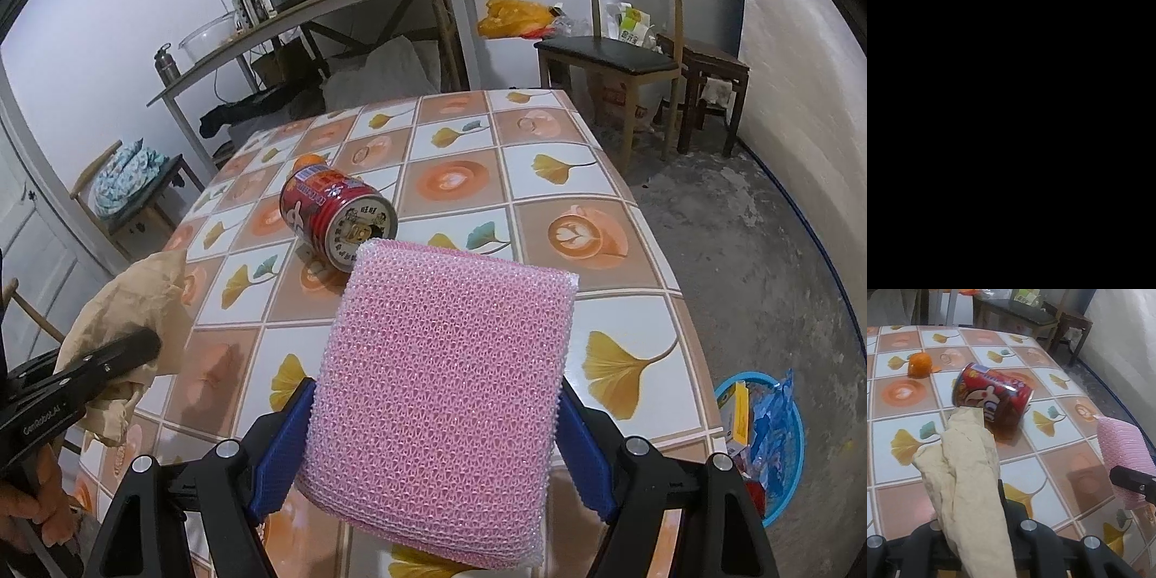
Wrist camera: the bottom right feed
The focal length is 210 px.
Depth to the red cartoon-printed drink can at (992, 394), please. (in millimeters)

233 millimeters, roughly.

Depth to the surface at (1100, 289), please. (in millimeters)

1418 millimeters, roughly.

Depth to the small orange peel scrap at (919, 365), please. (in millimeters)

290 millimeters, roughly.

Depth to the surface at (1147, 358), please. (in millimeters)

1205 millimeters, roughly.

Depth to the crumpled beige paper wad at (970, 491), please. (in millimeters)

74 millimeters, roughly.

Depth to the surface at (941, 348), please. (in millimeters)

382 millimeters, roughly.

